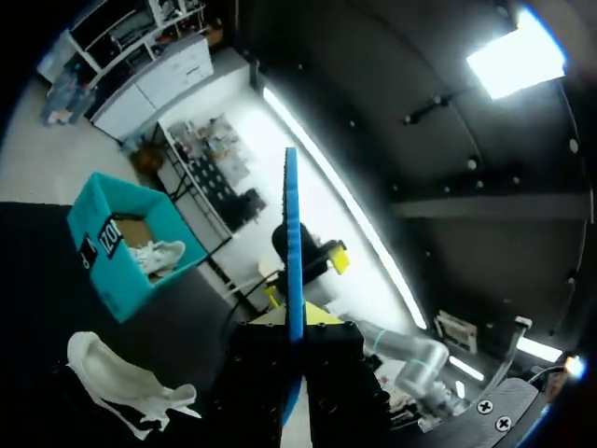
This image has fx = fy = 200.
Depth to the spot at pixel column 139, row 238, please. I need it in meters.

0.509 m.

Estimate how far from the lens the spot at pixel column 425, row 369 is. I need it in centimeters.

37.4 cm, roughly.

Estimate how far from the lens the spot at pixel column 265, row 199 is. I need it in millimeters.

Approximately 3096 mm.

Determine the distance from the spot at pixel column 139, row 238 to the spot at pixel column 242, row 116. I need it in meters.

~3.321 m

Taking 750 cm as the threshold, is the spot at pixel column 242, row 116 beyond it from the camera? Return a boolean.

false

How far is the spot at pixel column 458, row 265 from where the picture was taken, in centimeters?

Around 259.2 cm.

